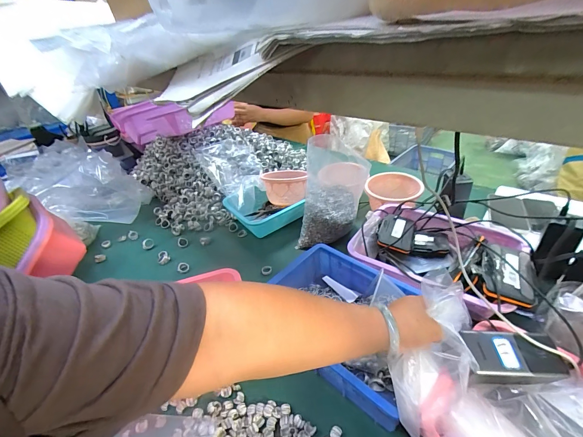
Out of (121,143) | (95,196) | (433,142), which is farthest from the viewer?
(433,142)

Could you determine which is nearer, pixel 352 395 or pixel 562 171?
pixel 352 395

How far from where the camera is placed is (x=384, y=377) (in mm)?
450

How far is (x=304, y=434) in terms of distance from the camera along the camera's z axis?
41.4 cm

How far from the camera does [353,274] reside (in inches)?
23.20

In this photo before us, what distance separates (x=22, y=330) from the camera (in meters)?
0.157

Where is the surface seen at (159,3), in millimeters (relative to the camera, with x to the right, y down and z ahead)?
(-120, -197, 268)

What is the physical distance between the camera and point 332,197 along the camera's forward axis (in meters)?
0.723

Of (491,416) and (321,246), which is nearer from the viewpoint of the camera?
(491,416)

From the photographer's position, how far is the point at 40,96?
0.427 m

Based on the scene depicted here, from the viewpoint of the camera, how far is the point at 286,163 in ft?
3.506

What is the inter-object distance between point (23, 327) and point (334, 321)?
9.16 inches

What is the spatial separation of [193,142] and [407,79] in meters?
0.978

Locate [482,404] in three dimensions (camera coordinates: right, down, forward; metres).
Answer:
(0.238, 0.231, 0.364)

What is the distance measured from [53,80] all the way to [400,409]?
639 millimetres

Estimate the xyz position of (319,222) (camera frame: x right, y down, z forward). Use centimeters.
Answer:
(6.6, 1.0, 70.3)

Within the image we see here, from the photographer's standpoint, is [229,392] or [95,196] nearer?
[229,392]

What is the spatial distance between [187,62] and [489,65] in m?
0.223

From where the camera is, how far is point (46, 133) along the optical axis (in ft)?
4.694

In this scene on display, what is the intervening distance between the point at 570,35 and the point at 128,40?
0.898 ft

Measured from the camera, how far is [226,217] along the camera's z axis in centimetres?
90.2

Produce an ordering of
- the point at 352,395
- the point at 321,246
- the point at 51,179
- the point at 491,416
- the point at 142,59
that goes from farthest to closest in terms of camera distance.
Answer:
1. the point at 51,179
2. the point at 321,246
3. the point at 352,395
4. the point at 491,416
5. the point at 142,59

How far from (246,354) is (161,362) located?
0.222 ft
